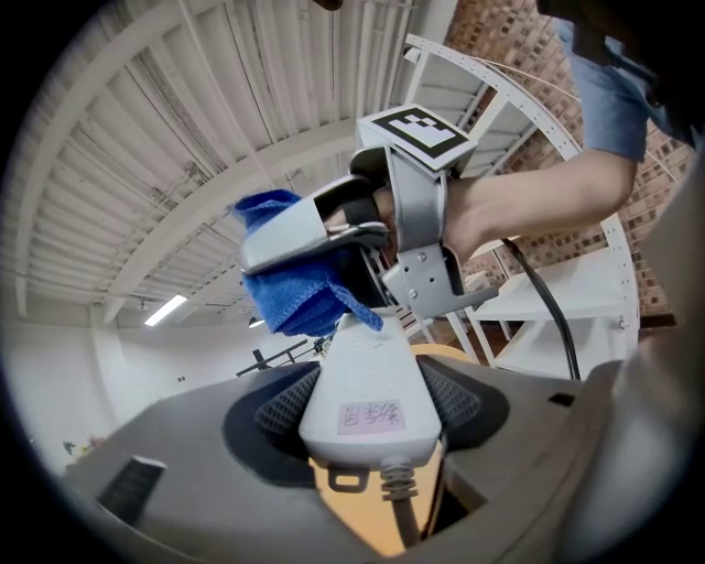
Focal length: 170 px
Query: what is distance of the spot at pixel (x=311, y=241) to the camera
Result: roughly 10.2 centimetres
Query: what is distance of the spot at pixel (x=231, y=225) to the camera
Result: roughly 196.6 centimetres
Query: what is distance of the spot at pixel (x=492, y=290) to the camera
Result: roughly 10.5 centimetres
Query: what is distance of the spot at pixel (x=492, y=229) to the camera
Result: roughly 11.2 centimetres
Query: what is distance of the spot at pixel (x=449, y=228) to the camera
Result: roughly 11.6 centimetres
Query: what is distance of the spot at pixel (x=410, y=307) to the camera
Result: roughly 10.9 centimetres
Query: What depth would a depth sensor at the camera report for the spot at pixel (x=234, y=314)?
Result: roughly 379.9 centimetres
